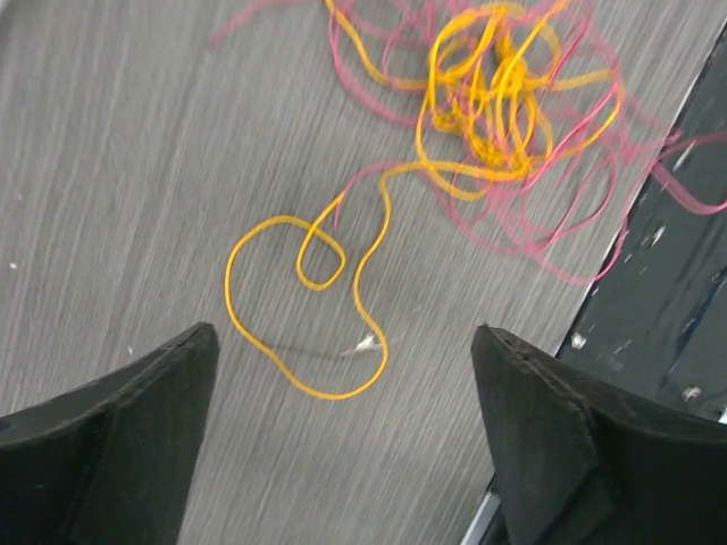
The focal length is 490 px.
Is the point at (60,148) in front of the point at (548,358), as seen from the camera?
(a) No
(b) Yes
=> (a)
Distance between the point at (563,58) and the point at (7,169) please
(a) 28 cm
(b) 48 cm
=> (a)
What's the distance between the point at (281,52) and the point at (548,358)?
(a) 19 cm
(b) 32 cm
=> (a)
